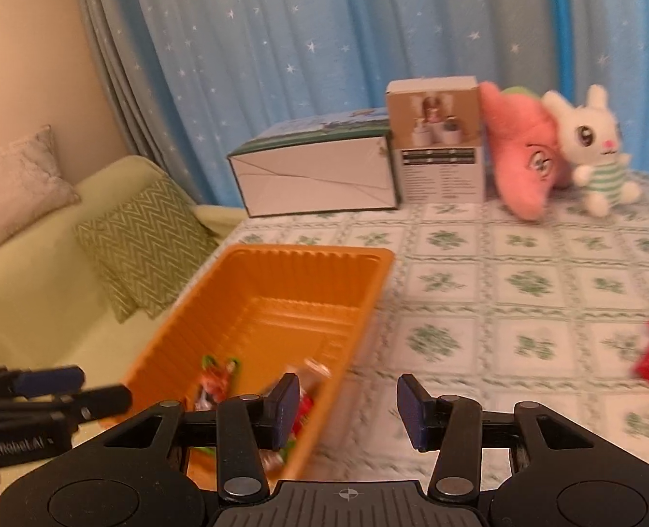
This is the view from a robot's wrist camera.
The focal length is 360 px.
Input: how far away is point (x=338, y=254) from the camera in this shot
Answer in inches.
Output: 15.0 inches
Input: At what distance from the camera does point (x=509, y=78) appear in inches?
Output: 22.0 inches
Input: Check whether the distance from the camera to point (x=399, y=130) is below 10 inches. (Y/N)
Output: N
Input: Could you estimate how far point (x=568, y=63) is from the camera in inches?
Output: 19.0 inches
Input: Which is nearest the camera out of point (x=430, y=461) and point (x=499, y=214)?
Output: Point (x=430, y=461)
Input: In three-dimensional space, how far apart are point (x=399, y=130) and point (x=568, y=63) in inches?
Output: 15.1 inches
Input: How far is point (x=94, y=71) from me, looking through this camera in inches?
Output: 46.4 inches
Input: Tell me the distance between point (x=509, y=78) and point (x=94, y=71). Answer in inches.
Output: 61.7 inches
